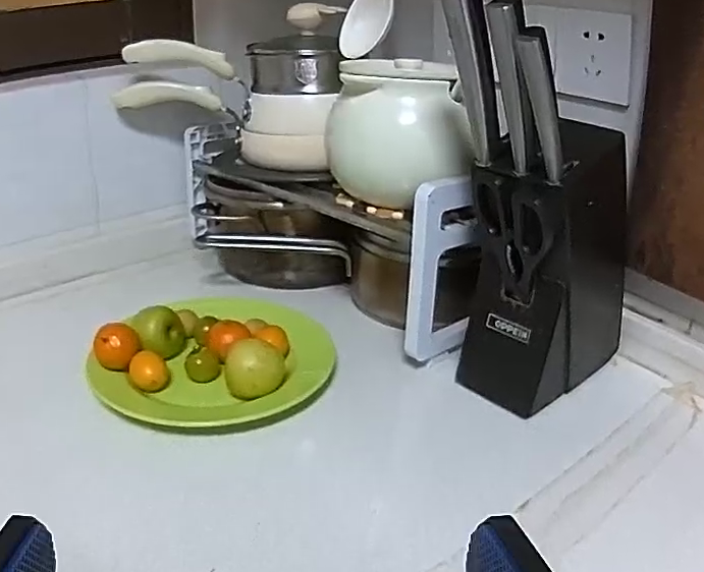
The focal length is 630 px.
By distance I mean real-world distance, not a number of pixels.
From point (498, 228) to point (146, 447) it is 12.5 in.
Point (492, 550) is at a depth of 4.2 in.
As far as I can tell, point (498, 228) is 18.9 in from the camera.
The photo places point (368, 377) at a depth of 21.9 in.
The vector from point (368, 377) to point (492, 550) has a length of 17.8 in.
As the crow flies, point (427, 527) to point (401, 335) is 10.6 in.
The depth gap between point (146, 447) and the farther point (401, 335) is 7.4 in.
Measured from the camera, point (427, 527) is 15.2 in away.
